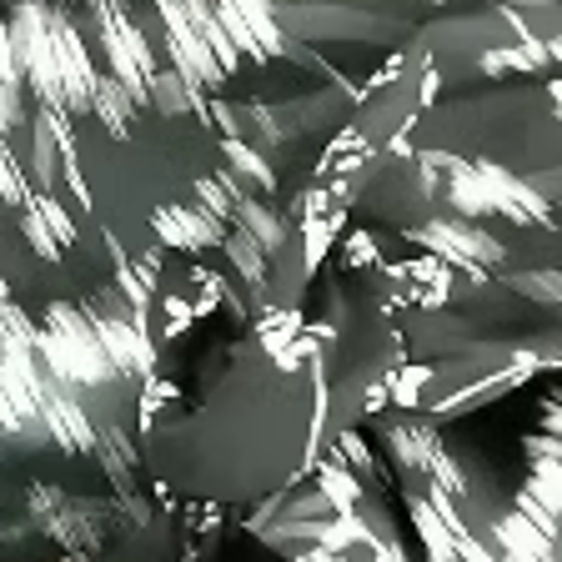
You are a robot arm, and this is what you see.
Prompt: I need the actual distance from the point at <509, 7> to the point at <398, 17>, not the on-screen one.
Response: 0.017 m or so.

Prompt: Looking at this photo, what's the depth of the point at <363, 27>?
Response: 0.193 m or so.

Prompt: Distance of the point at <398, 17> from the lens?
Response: Somewhere near 0.193 m.

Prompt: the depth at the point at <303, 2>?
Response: Close to 0.191 m.

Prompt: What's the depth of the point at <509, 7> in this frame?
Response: About 0.193 m from the camera.

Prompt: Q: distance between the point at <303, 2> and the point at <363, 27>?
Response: roughly 0.011 m

